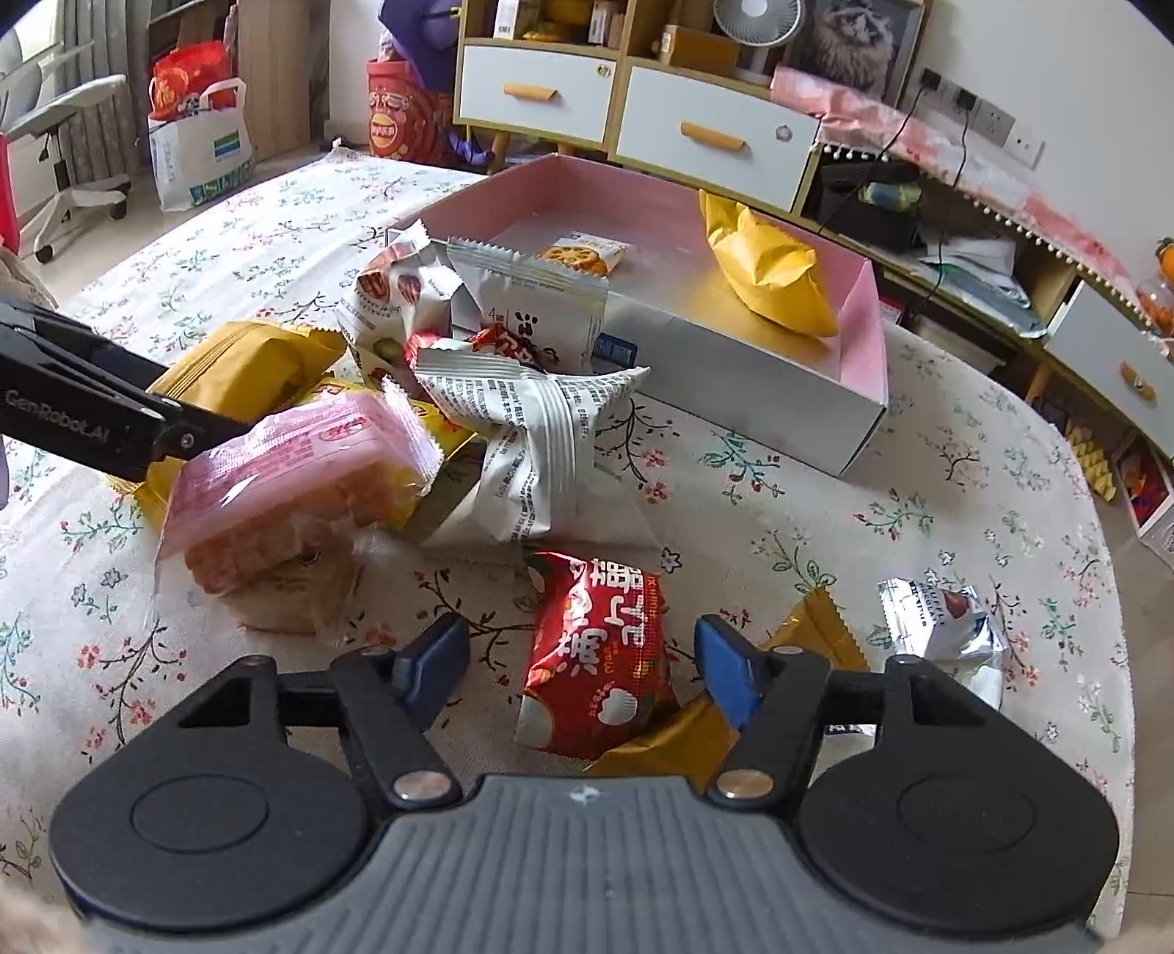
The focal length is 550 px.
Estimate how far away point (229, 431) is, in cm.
15.2
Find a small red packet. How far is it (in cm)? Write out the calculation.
Pixel: (599, 661)
Endpoints: (531, 653), (668, 662)
Size in the image = √((668 − 531)² + (662 − 653)²) = 137 px
Real size ≈ 3.7 cm
Distance from the camera = focal length × real size / size in the image = 550 × 3.7 / 137 = 14.9 cm
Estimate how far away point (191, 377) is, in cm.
17.6
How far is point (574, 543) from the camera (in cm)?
16.5
